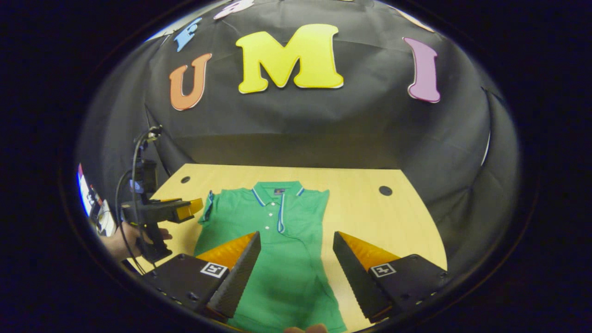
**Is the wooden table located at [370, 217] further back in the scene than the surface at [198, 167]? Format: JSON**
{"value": false}

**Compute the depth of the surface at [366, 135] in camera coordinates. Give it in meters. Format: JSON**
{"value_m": 0.460}

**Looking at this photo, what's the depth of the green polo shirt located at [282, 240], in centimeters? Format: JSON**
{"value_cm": 32.2}

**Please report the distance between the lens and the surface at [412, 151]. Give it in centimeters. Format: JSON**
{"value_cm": 47.5}

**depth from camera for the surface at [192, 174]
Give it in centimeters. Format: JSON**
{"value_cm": 59.1}

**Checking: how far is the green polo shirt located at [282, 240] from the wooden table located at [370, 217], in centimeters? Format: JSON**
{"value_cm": 25.4}

